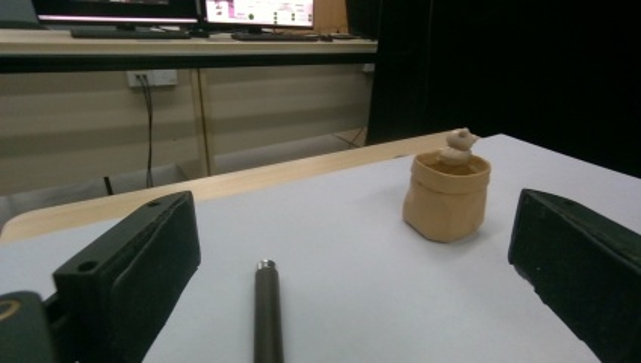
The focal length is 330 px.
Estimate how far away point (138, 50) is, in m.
1.01
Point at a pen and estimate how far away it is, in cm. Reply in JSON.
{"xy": [268, 333], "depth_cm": 21.1}
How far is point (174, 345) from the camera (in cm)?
21.9
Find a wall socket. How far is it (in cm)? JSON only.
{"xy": [161, 77], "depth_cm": 123.5}
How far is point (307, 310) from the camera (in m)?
0.25
